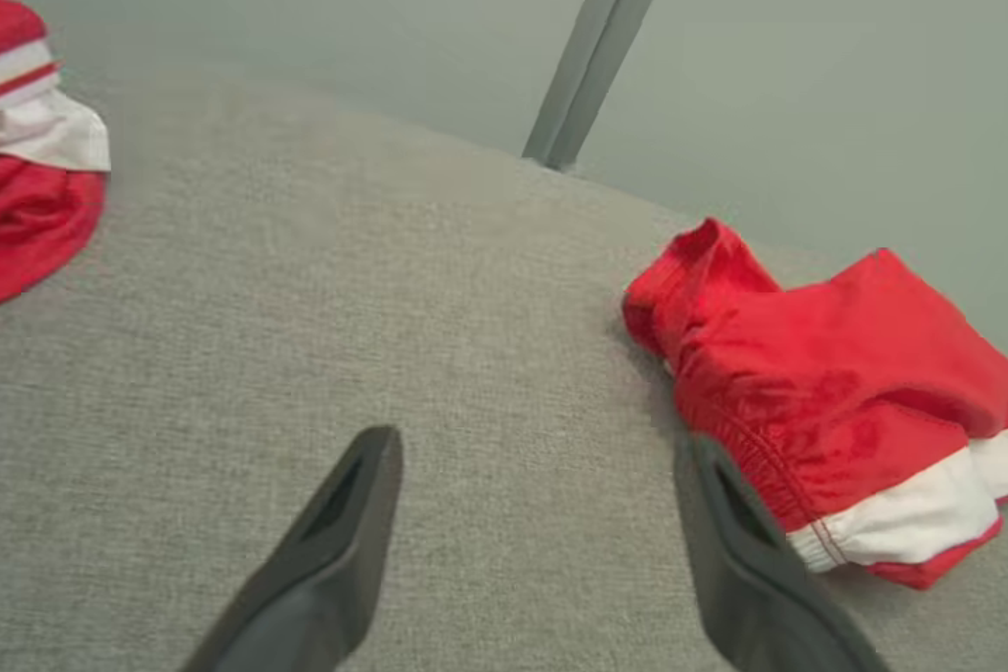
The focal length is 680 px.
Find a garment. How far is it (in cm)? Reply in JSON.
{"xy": [841, 398], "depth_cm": 24.6}
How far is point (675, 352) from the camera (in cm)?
28.6
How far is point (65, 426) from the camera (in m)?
0.185
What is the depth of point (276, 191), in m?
0.296
